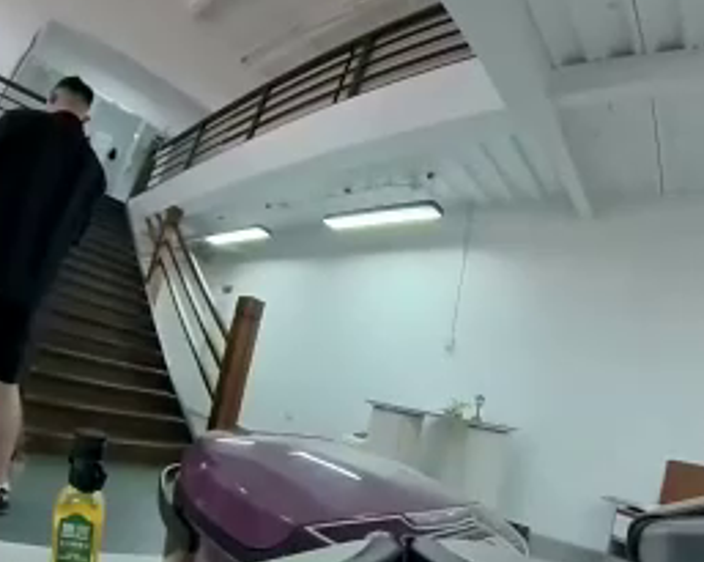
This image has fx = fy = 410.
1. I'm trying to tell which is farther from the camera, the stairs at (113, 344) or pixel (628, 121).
the stairs at (113, 344)
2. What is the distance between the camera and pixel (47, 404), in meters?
2.247 meters
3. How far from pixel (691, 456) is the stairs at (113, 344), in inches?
168.4 inches
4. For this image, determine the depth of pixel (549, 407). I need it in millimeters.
2553 millimeters
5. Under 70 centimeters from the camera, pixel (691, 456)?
no
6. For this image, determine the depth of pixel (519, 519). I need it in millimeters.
2395 millimeters
